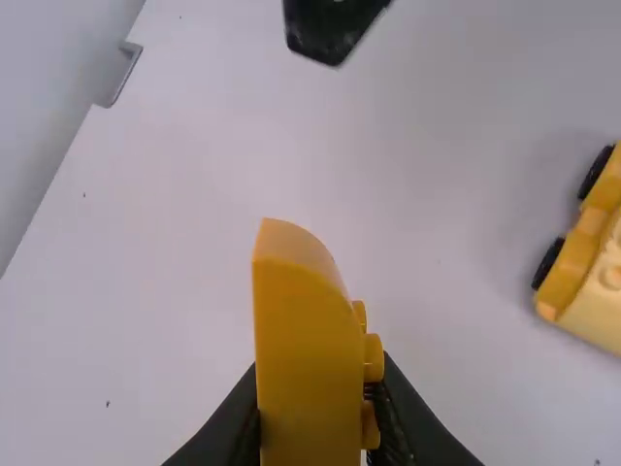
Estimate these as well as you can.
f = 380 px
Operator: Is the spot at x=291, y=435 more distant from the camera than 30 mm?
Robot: Yes.
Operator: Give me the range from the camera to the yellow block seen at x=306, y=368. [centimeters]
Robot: 6.3 cm or so.
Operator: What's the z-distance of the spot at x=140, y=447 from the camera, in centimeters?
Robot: About 24.7 cm from the camera.
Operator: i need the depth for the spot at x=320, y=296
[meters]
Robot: 0.061 m from the camera.
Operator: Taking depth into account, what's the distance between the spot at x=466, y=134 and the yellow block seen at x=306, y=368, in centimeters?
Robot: About 19.0 cm.
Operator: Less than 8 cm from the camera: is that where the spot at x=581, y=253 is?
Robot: No.
